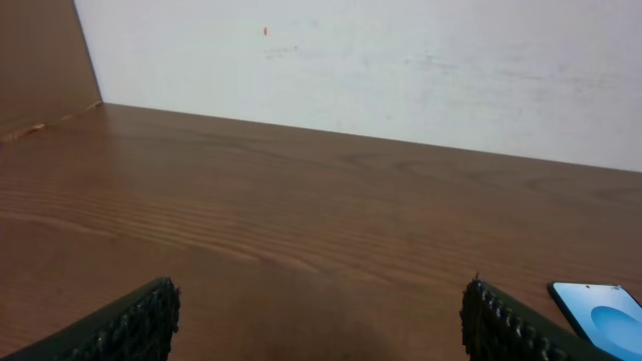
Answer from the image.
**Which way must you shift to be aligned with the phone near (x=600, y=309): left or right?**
right

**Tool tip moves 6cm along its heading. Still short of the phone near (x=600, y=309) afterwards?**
yes

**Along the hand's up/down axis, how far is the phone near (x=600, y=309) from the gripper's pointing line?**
down: 16.4cm

